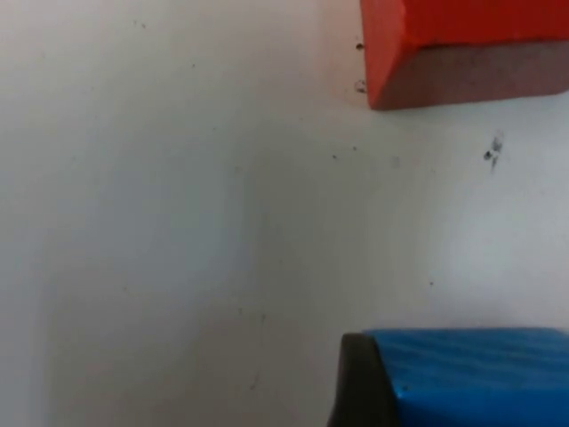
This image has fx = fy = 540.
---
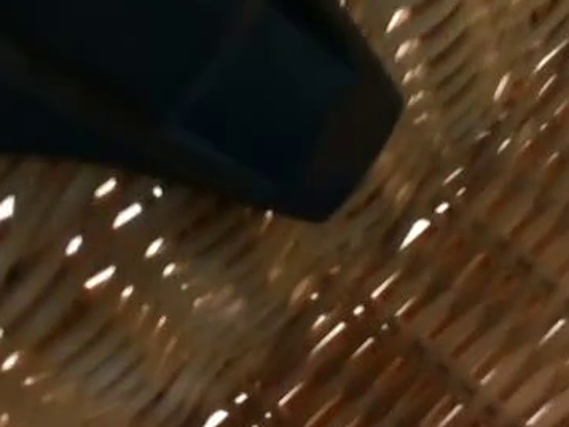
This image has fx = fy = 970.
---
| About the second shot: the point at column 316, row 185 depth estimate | 138 millimeters |
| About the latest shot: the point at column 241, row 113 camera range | 124 millimeters |
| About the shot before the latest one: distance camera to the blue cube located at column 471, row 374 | 107 millimeters |
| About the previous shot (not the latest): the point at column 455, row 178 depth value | 152 millimeters |
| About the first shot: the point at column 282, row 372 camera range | 153 millimeters |
